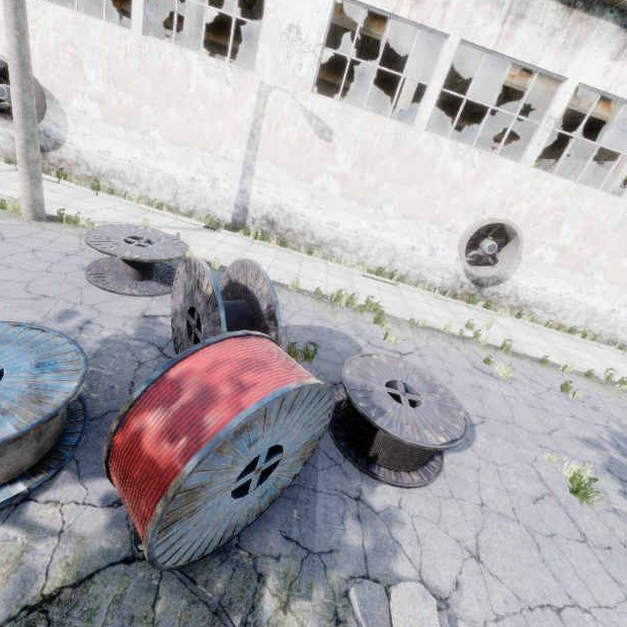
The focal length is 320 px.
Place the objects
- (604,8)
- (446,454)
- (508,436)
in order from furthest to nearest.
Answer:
(604,8) → (508,436) → (446,454)

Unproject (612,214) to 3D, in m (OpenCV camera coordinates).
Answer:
(11.10, -3.70, 12.09)

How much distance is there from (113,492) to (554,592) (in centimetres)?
539

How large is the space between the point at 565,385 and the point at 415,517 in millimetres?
7280

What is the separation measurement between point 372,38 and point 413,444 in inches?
893

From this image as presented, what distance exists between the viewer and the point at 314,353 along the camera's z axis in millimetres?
6746

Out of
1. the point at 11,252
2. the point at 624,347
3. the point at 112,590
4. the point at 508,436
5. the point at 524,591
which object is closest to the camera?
the point at 112,590

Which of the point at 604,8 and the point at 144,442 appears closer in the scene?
the point at 144,442

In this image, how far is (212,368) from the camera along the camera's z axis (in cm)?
276

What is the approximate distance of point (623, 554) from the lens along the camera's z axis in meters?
4.85

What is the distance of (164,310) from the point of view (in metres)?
6.78

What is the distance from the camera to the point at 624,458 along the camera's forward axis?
278 inches

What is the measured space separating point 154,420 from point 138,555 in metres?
1.69

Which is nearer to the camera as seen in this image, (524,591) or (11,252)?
(524,591)

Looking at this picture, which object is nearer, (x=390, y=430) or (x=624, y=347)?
(x=390, y=430)

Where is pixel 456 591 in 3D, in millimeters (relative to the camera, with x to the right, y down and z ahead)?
(1624, 3153, 3726)

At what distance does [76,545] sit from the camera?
307 cm

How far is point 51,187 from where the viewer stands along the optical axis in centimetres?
1134

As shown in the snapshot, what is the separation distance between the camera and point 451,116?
78.3ft

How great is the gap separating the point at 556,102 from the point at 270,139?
31.4 ft

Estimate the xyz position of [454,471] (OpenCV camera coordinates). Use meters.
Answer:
(2.28, 2.56, 5.30)

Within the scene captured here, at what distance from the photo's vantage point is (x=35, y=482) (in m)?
3.37

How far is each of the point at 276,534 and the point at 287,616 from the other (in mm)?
721
